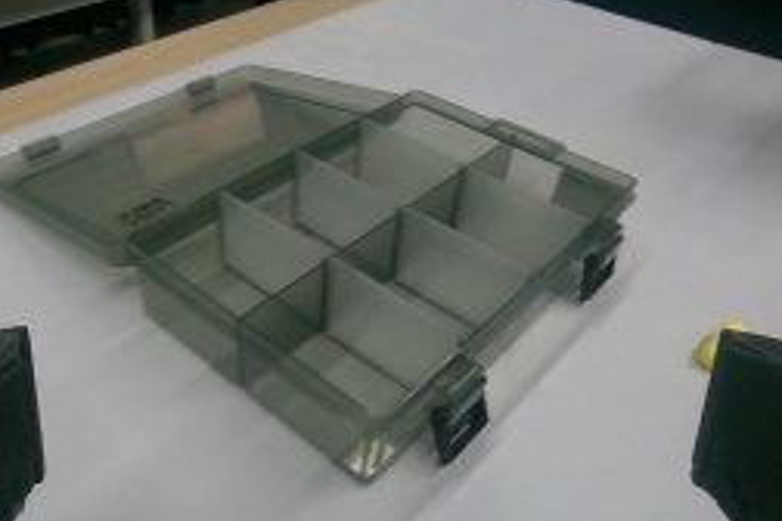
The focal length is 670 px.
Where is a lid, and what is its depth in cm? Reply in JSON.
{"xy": [107, 175], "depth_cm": 36.4}
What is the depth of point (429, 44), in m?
0.525
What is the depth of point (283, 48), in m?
0.514
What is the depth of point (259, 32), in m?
0.571
